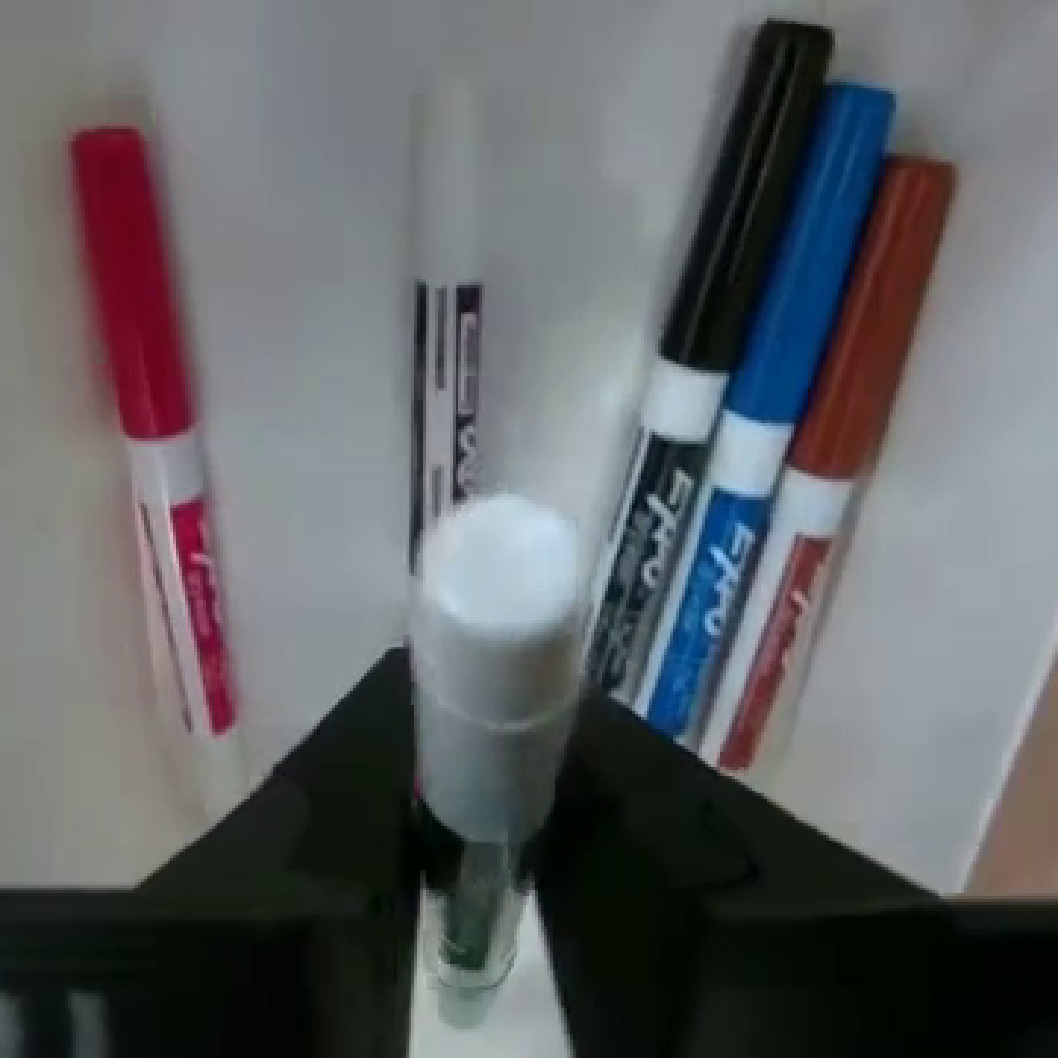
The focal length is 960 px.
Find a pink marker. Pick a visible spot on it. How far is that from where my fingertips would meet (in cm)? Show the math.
Where the fingertips would meet: at (485, 704), depth ~ 11.0 cm
Pink marker: at (113, 189), depth ~ 13.5 cm
Forward = object depth - fingertip depth = 13.5 - 11.0 = 2.5 cm
Right of the fingertips ~ -5.1 cm
Down from the fingertips ~ -6.9 cm
Distance = sqrt(forward**2 + right**2 + down**2) = sqrt(2.5**2 + (-5.1)**2 + (-6.9)**2) = 8.9 cm
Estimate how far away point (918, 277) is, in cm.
13.5
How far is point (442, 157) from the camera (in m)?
0.137
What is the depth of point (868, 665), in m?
0.172
